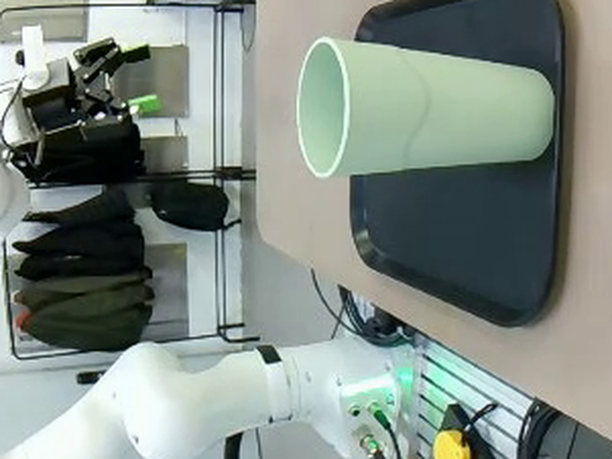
the tray cup at (432, 112) length estimate: 17.2 cm
width of the tray cup at (432, 112): 7.5 cm
